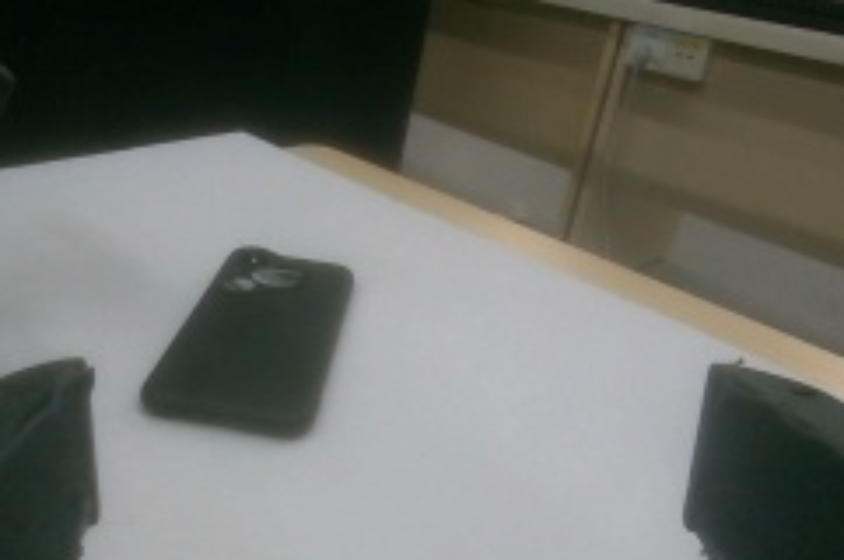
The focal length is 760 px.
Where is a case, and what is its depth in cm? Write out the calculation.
Location: (253, 337)
Edges: (183, 324), (329, 360)
Size in pixels = sqrt((329 - 183)**2 + (360 - 324)**2) = 150 px
Physical size ~ 7.8 cm
Depth = focal length * physical size / size in pixels = 760 * 7.8 / 150 = 39.5 cm
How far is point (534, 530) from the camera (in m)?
0.293
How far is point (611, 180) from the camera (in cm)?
175.7
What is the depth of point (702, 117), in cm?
155.8
